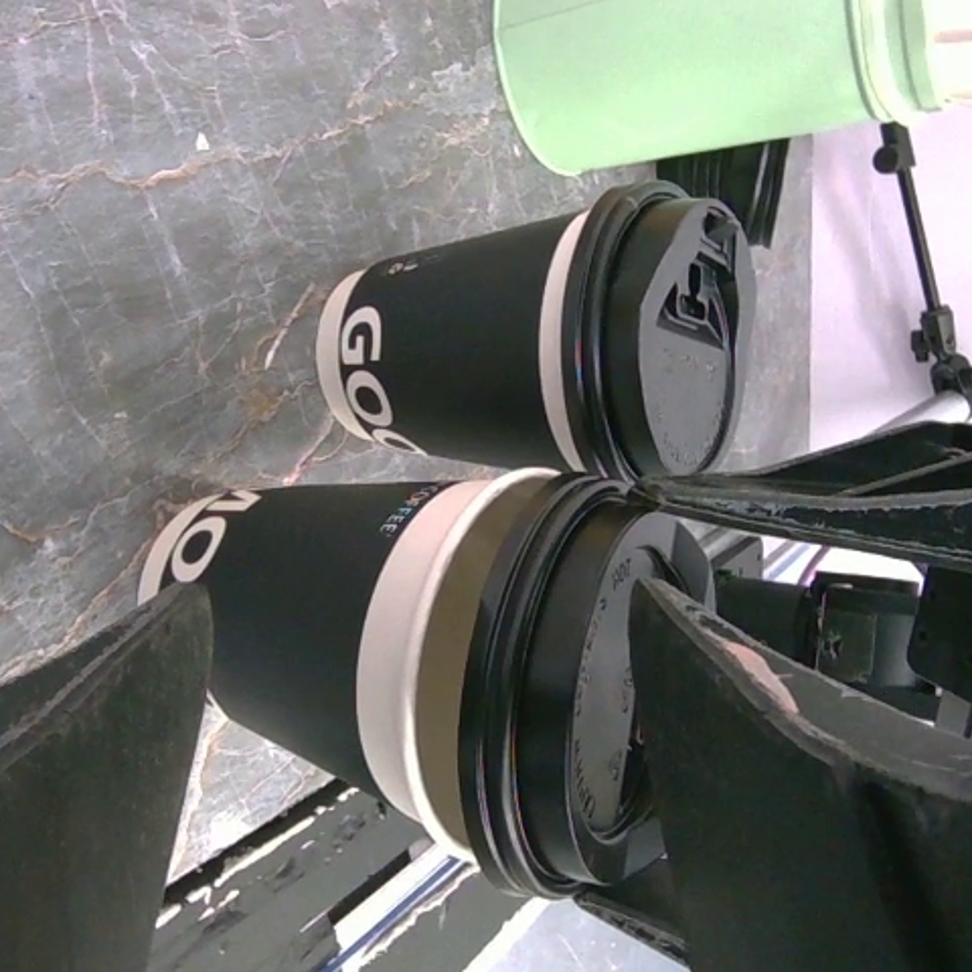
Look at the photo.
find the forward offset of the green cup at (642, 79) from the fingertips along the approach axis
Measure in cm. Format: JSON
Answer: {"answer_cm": 25}
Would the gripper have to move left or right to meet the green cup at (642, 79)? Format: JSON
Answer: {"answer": "right"}
